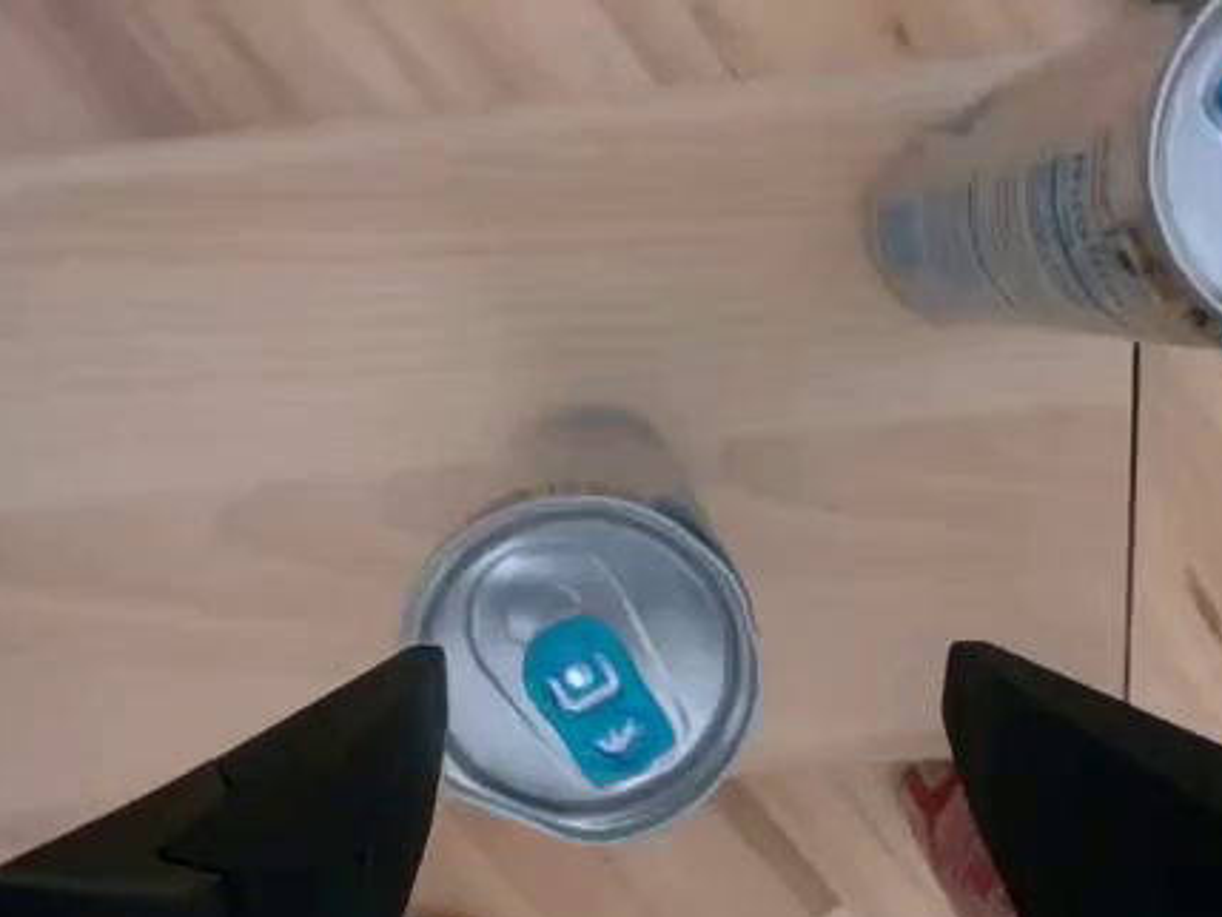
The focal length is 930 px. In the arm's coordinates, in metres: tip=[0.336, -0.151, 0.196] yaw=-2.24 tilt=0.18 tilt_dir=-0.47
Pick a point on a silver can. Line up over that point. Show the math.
Silver can: pixel (579, 602)
Spot straight below the gripper: (698, 617)
Offset right in the picture ≈ -0.018 m
Offset up in the picture ≈ 0.001 m
Picture right, in the arm's axes = (cos(yaw), sin(yaw)) = (cos(-2.24), sin(-2.24)) = (-0.620, -0.784)
Picture up, in the arm's axes = (-sin(yaw), cos(yaw)) = (0.784, -0.620)
Move = offset right * picture right + offset up * picture up = -0.018 * (-0.620, -0.784) + 0.001 * (0.784, -0.620) = (0.012, 0.013) m
Goal = tip + move = (0.336, -0.151) + (0.012, 0.013) = (0.348, -0.138) m
Length of the move = sqrt(0.012^2 + 0.013^2) = 0.018 m
Lined up before moving (within 0.02 m)? 0.018 < 0.02, so yes
